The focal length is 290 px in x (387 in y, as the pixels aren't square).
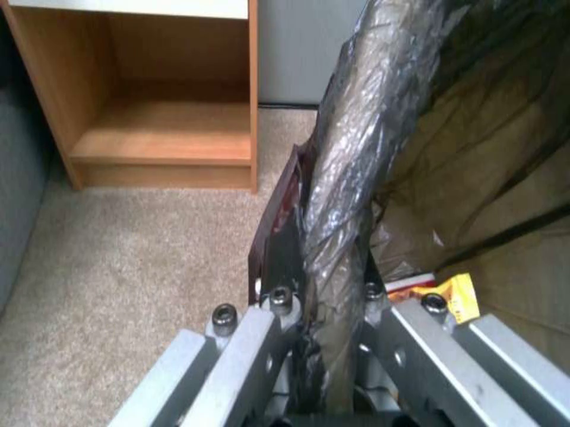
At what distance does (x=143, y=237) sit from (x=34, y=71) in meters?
0.277

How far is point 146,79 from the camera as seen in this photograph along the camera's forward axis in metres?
0.823

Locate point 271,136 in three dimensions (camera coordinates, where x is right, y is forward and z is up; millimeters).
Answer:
(-35, 816, 171)

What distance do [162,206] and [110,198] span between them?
0.376 ft

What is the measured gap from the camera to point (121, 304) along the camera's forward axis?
48.7 centimetres

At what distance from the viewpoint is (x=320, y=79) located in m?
0.866

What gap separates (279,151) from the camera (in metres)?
0.776

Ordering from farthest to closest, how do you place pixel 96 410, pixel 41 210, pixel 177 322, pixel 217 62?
1. pixel 217 62
2. pixel 41 210
3. pixel 177 322
4. pixel 96 410

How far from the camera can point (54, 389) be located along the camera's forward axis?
40.2cm

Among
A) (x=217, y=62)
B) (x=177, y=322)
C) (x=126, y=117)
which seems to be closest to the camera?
(x=177, y=322)

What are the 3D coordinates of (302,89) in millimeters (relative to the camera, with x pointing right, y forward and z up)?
(54, 882, 291)

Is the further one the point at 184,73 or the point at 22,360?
the point at 184,73

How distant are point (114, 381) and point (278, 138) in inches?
22.48

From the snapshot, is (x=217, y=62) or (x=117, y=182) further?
(x=217, y=62)

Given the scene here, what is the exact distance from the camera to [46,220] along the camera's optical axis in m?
0.572

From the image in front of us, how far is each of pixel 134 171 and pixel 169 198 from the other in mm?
89

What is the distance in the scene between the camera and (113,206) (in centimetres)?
62.1

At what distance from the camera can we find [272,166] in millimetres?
738

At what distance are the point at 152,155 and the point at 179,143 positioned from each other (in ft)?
0.201

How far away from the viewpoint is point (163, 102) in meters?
0.756

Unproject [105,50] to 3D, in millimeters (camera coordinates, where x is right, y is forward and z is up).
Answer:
(-450, 733, 317)

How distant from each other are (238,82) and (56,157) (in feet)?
1.570

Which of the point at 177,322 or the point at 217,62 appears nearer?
the point at 177,322
